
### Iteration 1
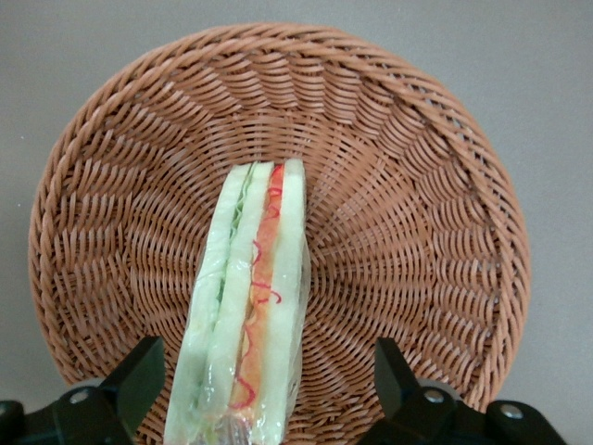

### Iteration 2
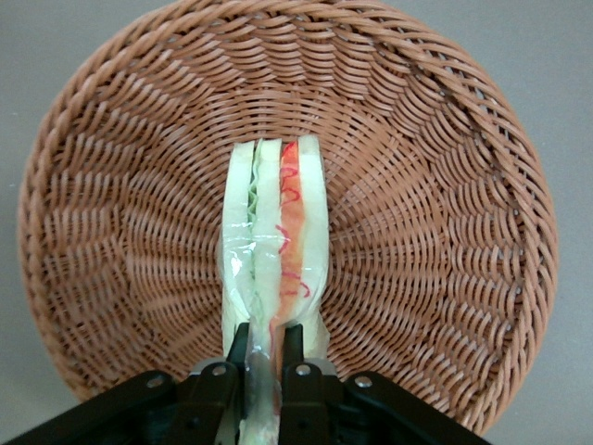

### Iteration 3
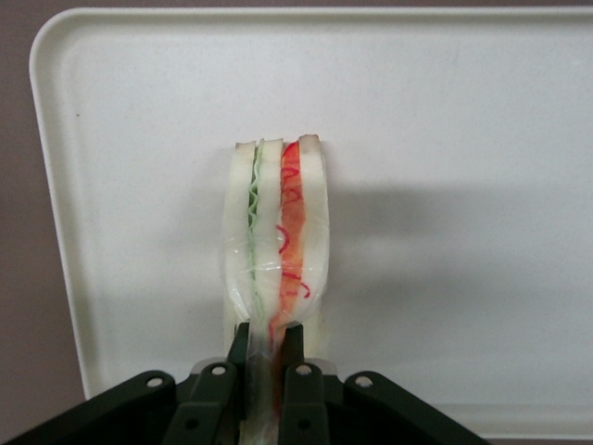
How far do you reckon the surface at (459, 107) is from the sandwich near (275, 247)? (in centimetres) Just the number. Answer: 13.5
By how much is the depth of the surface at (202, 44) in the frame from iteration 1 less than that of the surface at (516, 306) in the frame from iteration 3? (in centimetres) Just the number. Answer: 4.7
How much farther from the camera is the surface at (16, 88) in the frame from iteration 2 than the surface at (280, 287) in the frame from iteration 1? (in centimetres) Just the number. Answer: 7.5
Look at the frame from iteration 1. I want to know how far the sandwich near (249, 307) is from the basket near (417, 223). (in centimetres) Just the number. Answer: 13.0
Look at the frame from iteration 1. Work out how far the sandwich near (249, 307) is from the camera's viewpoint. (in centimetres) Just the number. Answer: 16.6
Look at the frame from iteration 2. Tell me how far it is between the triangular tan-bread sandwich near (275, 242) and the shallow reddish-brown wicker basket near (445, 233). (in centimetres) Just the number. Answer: 11.6
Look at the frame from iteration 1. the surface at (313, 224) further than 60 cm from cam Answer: no
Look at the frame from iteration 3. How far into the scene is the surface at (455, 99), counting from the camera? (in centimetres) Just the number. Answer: 20.3
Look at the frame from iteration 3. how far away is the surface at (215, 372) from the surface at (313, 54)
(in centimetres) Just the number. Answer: 16.9
